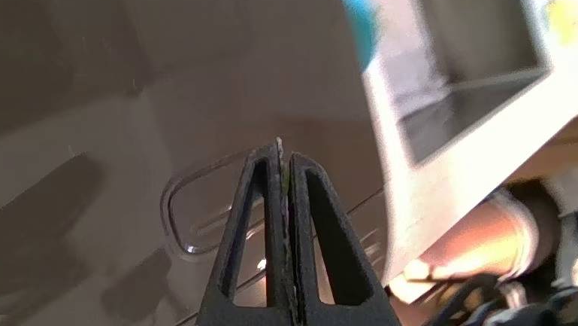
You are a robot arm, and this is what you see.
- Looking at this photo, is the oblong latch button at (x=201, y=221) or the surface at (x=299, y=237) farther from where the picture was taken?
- the oblong latch button at (x=201, y=221)
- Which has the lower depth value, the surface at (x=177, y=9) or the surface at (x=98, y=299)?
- the surface at (x=98, y=299)
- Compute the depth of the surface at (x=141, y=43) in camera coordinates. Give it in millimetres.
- approx. 213 mm
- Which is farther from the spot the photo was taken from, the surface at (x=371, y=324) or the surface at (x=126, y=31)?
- the surface at (x=126, y=31)
